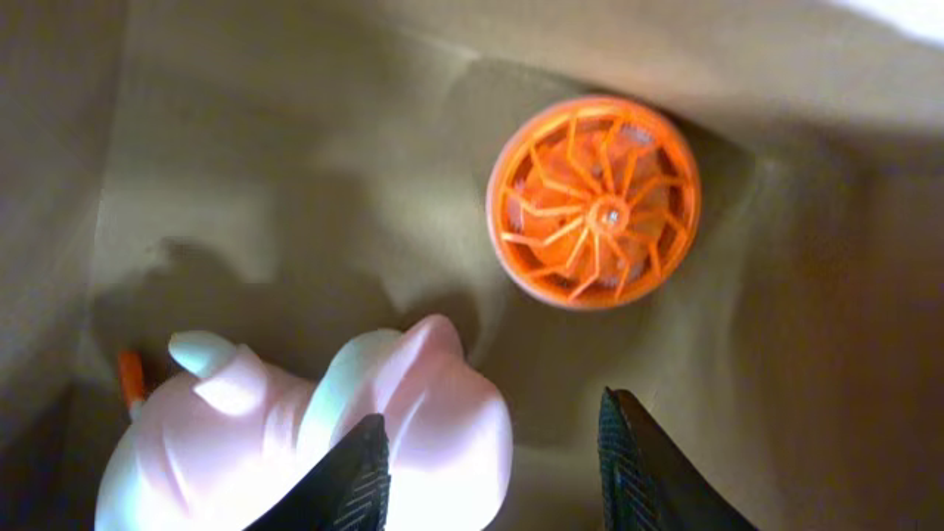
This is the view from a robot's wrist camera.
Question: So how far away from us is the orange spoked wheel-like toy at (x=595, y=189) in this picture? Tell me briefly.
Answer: Measured from the camera, the orange spoked wheel-like toy at (x=595, y=189) is 10.9 centimeters away.

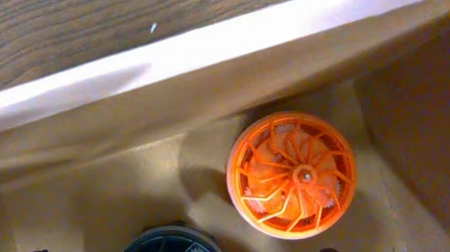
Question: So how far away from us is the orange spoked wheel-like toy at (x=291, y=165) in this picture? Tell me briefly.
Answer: Measured from the camera, the orange spoked wheel-like toy at (x=291, y=165) is 12.0 centimeters away.

